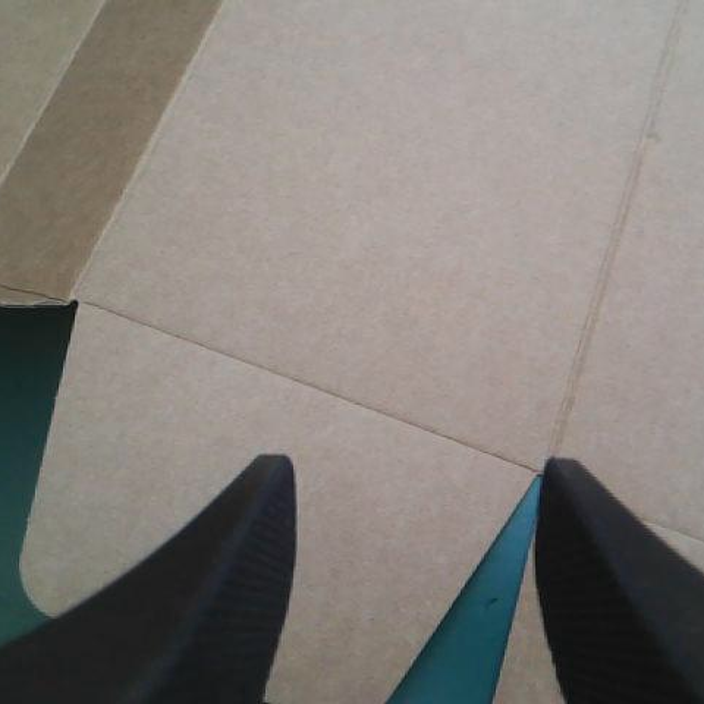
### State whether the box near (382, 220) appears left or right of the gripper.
left

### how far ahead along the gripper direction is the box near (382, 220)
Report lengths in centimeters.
19.0

